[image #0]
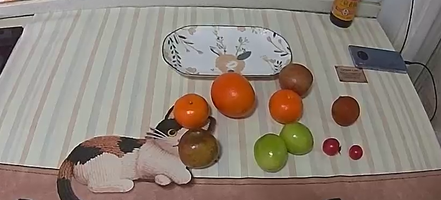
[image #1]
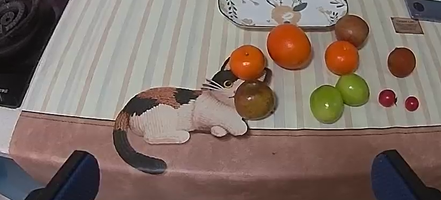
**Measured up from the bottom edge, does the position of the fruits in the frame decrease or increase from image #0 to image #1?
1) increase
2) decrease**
1

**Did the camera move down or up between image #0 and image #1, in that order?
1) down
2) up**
1

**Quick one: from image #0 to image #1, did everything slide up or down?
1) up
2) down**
1

